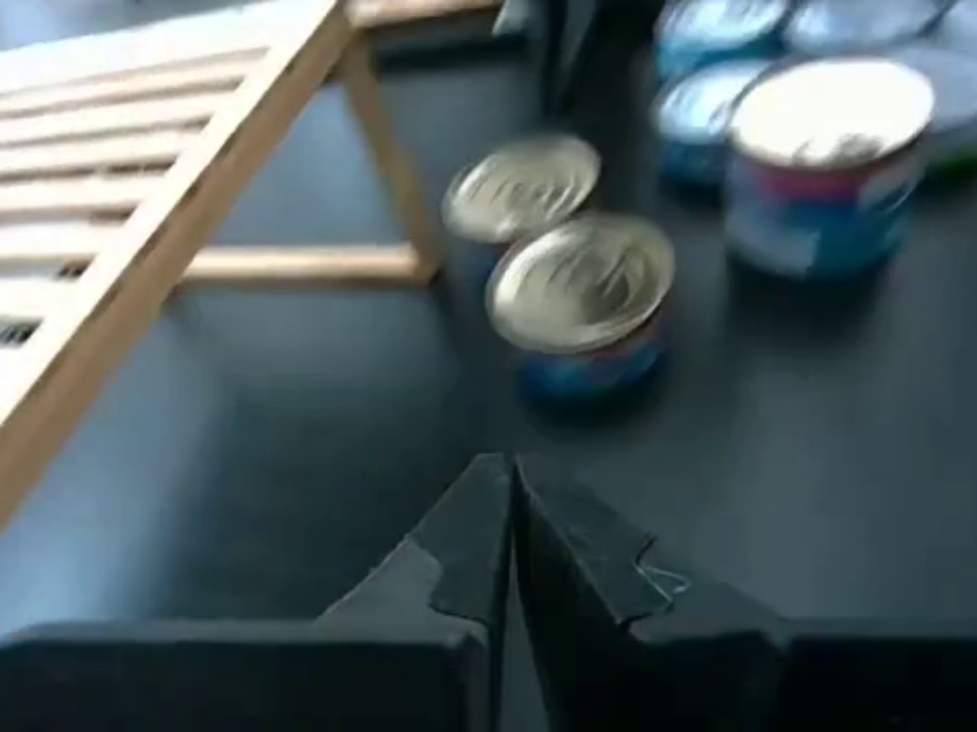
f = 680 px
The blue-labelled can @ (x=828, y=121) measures 80mm across.
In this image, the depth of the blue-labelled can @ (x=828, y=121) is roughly 309mm.
